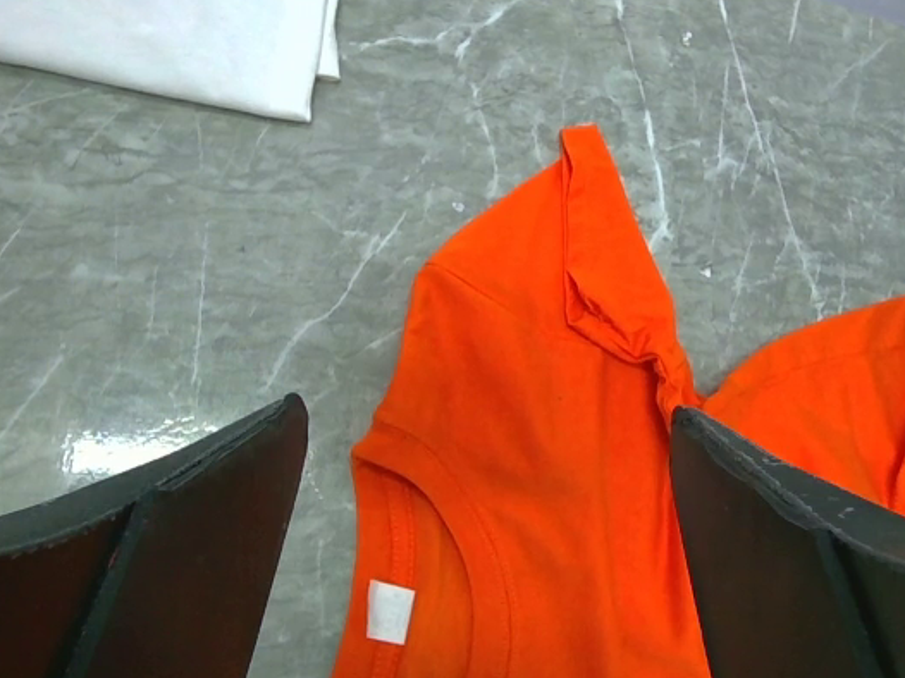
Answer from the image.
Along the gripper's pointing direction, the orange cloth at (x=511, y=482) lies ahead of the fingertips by 9.3 cm.
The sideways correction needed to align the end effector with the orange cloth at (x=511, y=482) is 0.5 cm right.
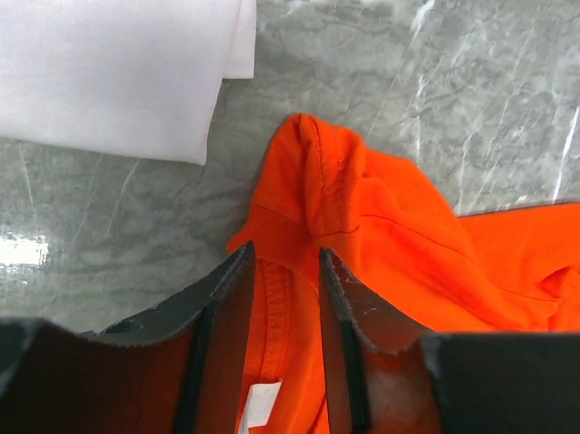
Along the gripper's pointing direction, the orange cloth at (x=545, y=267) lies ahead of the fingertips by 5.3 cm.
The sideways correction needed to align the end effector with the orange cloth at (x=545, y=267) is 16.1 cm right.
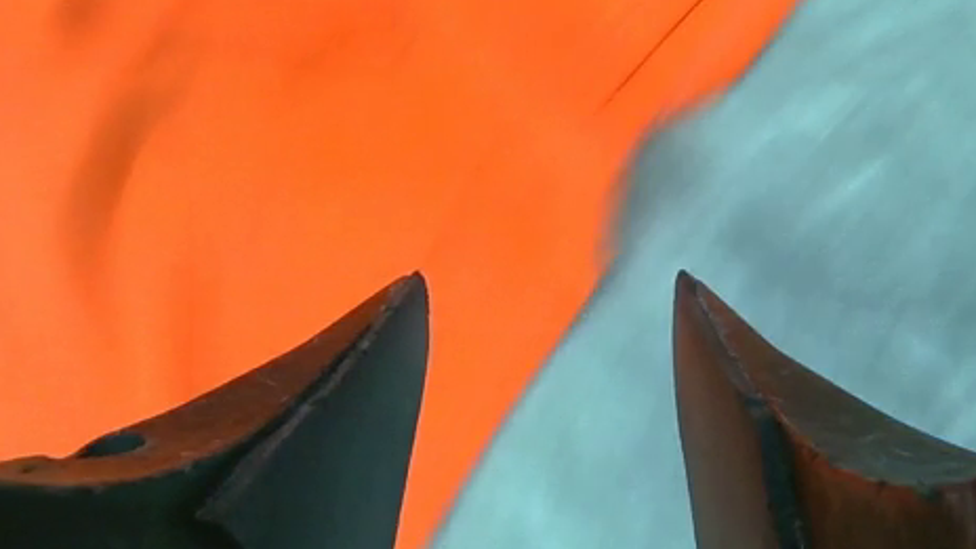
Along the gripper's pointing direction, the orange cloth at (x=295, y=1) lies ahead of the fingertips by 12.7 cm.
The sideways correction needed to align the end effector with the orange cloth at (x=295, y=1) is 8.2 cm left.
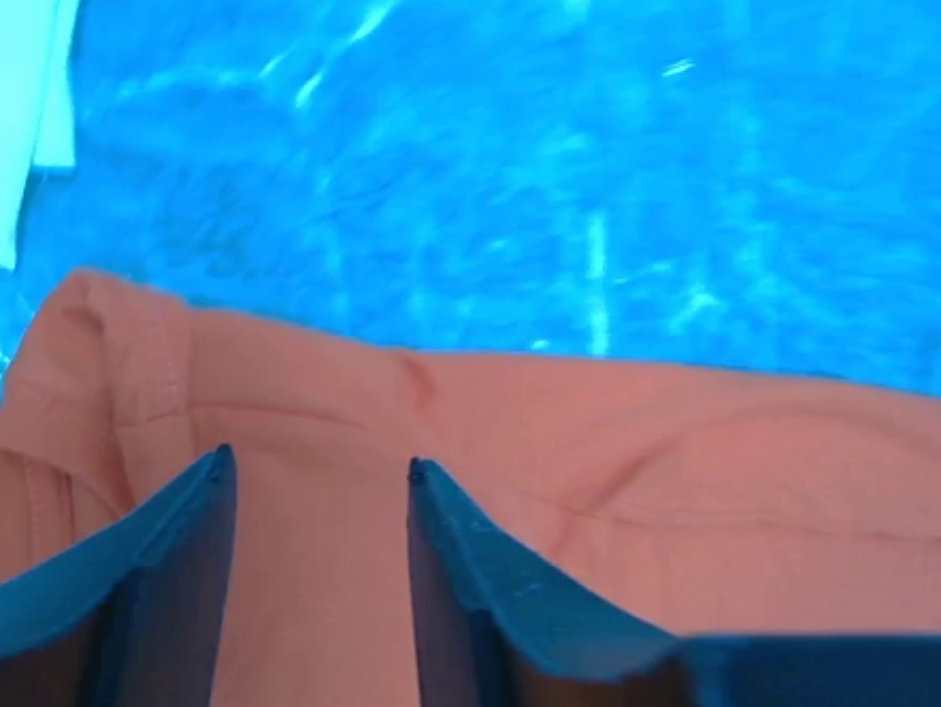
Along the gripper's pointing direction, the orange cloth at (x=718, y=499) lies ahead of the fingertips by 12.2 cm.
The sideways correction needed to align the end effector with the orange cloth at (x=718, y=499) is 17.4 cm right.
